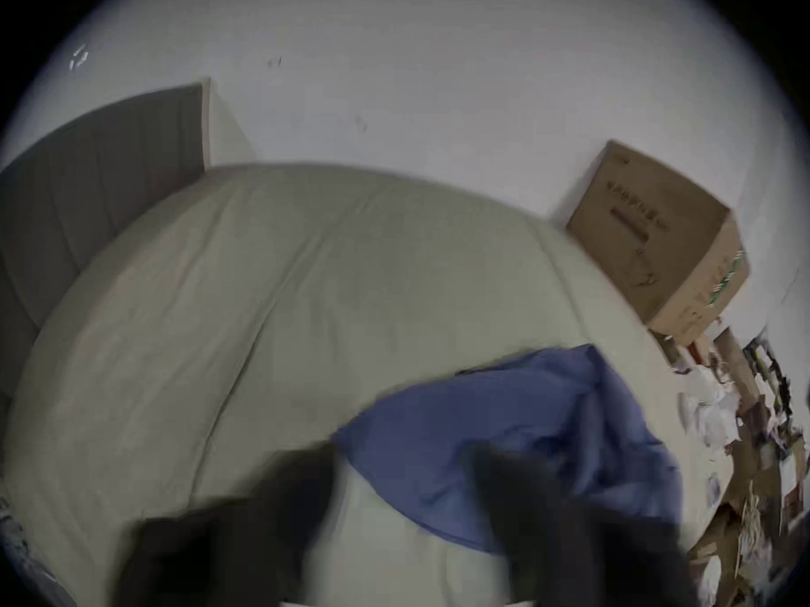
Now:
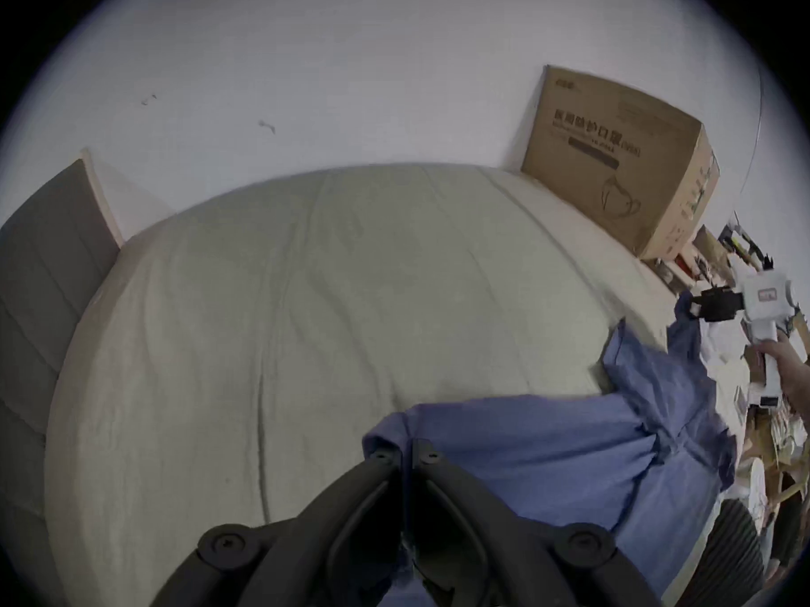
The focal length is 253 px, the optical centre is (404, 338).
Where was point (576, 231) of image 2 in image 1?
[592, 285]
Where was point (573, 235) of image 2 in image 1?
[588, 287]
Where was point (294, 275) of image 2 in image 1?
[345, 233]
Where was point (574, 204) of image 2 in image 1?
[602, 268]
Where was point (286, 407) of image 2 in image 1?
[306, 304]
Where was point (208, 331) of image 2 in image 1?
[265, 245]
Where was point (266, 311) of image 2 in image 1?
[316, 247]
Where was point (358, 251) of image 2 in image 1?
[399, 235]
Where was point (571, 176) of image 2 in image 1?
[606, 242]
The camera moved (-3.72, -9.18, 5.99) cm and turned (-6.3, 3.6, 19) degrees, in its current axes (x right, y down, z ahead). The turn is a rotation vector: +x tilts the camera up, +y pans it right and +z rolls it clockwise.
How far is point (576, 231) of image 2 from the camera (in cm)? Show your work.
In image 1: (592, 285)
Lens distortion: too large to triangulate
Depth by eye ≈ 51.0 cm
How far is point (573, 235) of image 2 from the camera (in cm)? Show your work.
In image 1: (588, 287)
Lens distortion: too large to triangulate
Depth by eye ≈ 49.3 cm
